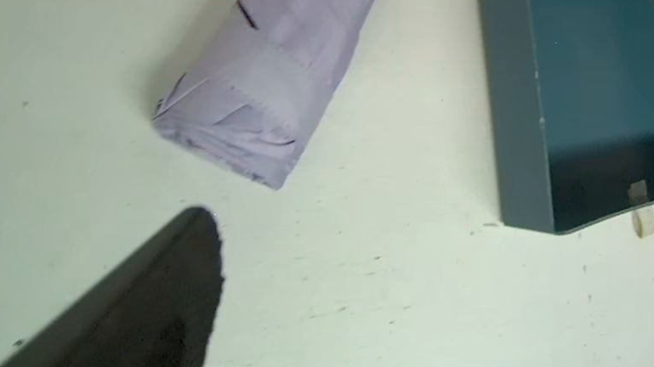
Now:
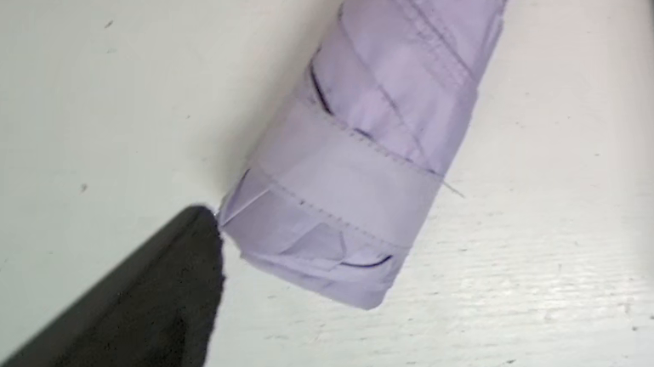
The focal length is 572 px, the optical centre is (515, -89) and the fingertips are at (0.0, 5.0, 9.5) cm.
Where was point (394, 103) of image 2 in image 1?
[303, 26]
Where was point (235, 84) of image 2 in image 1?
[162, 30]
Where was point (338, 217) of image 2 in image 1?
[259, 102]
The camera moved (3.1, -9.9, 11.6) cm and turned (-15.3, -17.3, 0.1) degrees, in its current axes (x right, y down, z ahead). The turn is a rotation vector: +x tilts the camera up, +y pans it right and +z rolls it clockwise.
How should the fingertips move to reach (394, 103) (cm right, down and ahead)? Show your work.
Match in image 1: (303, 26)
Lens distortion: small
Corrected for the turn = (303, 26) rotated by (15.3, 17.3, -0.1) degrees = (487, -131)
Disparity in y = -131 - 103 = -234 px
Pixels from centre = -131 - (-89) = -42 px
Depth = (focal length × move down - pixels from centre × move ahead) / disparity = (572 × (-9.9) - (-42) × 11.6) / (-234) = (-5662.8 - (-487.2)) / (-234) = -5175.6 / (-234) = 22.1 cm
Right of the camera ≈ -4.7 cm
Down from the camera ≈ 7.0 cm
Offset = (right, down, depth) - fingertips = (-4.7, 7.0, 22.1) - (0.0, 5.0, 9.5) = (-4.7, 2.0, 12.6) cm
Between the fingers? no
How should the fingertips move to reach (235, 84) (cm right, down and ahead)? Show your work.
Match in image 1: (162, 30)
Lens distortion: small
Corrected for the turn = (162, 30) rotated by (15.3, 17.3, -0.1) degrees = (373, -130)
Disparity in y = -130 - 84 = -214 px
Pixels from centre = -130 - (-89) = -41 px
Depth = (focal length × move down - pixels from centre × move ahead) / disparity = (572 × (-9.9) - (-41) × 11.6) / (-214) = (-5662.8 - (-475.6)) / (-214) = -5187.2 / (-214) = 24.2 cm
Right of the camera ≈ -11.8 cm
Down from the camera ≈ 6.9 cm
Offset = (right, down, depth) - fingertips = (-11.8, 6.9, 24.2) - (0.0, 5.0, 9.5) = (-11.8, 1.9, 14.7) cm
Between the fingers? no
